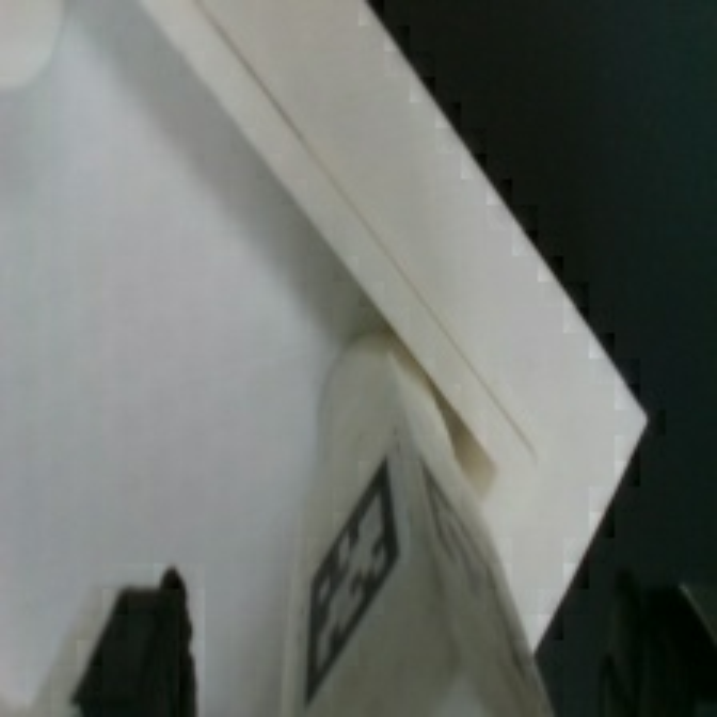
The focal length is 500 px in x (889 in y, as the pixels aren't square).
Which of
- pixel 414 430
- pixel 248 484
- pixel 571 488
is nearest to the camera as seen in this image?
pixel 414 430

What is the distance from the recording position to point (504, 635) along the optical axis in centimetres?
7.8

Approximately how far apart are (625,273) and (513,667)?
100mm

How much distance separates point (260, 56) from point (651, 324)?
0.12 meters

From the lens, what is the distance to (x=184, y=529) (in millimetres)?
148

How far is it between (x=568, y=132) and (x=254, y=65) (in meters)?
0.09

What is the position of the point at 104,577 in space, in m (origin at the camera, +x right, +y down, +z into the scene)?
(-0.076, 0.037, 0.149)

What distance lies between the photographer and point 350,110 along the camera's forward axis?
0.352 ft

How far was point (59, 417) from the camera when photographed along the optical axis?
0.462ft

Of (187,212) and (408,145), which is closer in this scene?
(408,145)

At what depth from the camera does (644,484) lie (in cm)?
15.9

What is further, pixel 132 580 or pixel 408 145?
pixel 132 580

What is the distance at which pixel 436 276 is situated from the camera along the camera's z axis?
0.12 metres

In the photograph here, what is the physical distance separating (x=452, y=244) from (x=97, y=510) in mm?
109

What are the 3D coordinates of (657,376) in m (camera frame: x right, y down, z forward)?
(0.089, 0.004, 0.154)

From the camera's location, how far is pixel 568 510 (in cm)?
12.7

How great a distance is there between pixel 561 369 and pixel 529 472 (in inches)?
0.63

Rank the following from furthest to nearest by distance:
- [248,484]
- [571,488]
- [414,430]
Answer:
[248,484], [571,488], [414,430]

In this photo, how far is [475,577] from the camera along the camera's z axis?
81 millimetres

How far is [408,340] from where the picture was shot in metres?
0.12

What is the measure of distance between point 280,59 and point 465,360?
56 mm

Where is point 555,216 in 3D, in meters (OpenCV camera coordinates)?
(0.054, -0.022, 0.144)

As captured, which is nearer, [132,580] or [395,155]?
[395,155]
